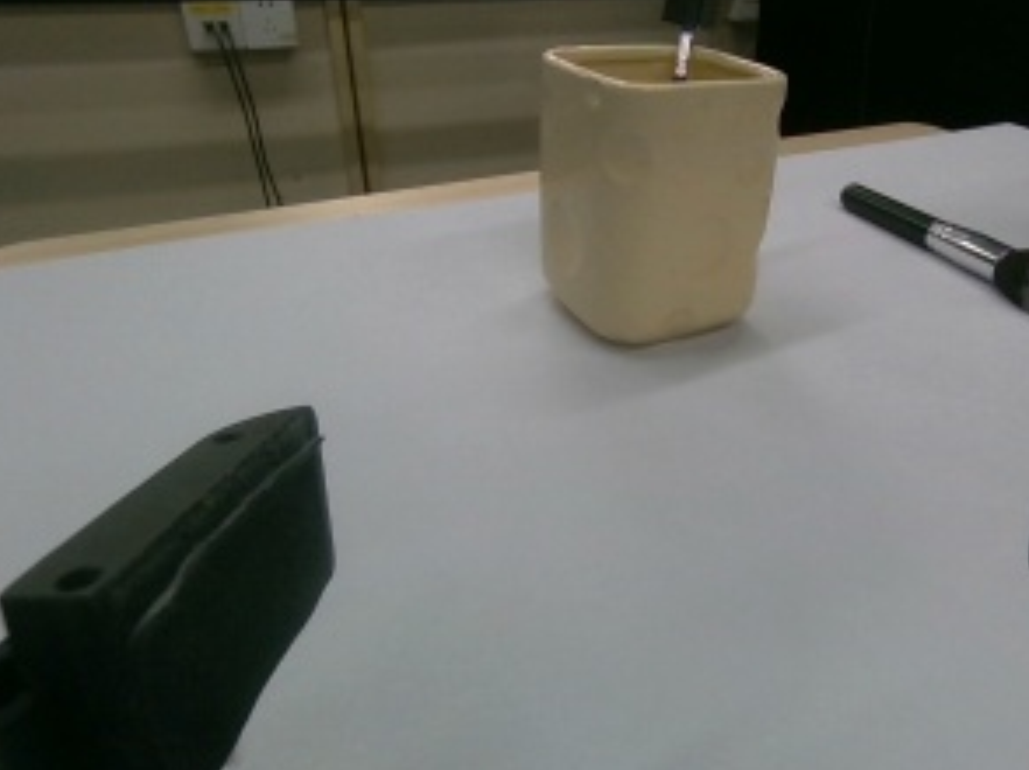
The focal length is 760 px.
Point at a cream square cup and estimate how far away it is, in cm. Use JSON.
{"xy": [659, 194], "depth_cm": 28.6}
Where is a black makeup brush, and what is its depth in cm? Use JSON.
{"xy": [957, 250], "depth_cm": 40.9}
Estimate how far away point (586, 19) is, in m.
1.594
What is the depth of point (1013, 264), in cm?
37.5
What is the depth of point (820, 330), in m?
0.349
